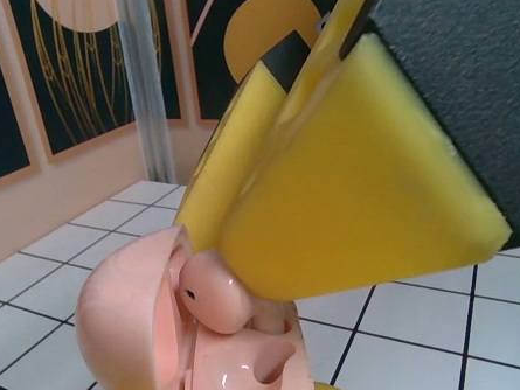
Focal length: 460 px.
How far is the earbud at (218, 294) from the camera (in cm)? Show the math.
Physical span ≈ 1.9 cm
Opposite edges: (183, 266), (264, 332)
Span in the image = √((264 - 183)² + (332 - 266)²) = 104 px
Depth = focal length · physical span / span in the image = 460 · 1.9 / 104 = 8.4 cm
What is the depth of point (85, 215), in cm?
77.9
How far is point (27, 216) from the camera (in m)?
0.690
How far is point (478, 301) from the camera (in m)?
0.481
